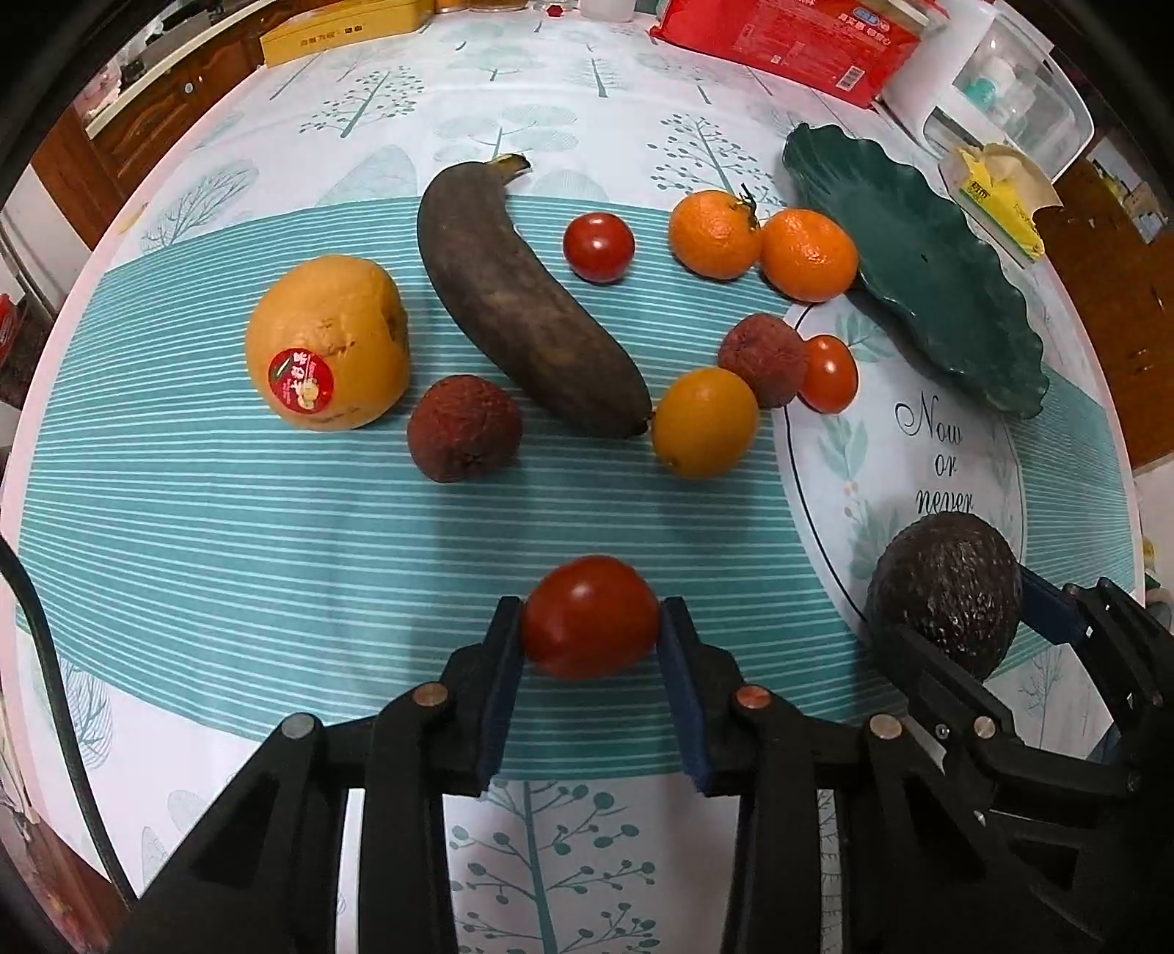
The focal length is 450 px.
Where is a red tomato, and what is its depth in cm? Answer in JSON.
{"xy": [589, 626], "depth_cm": 10.5}
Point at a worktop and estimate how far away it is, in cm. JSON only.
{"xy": [221, 551], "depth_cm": 11.9}
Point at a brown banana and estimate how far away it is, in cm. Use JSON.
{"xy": [525, 301], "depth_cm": 12.2}
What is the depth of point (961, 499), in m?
0.167
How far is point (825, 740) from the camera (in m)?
0.066
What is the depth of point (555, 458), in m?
0.143
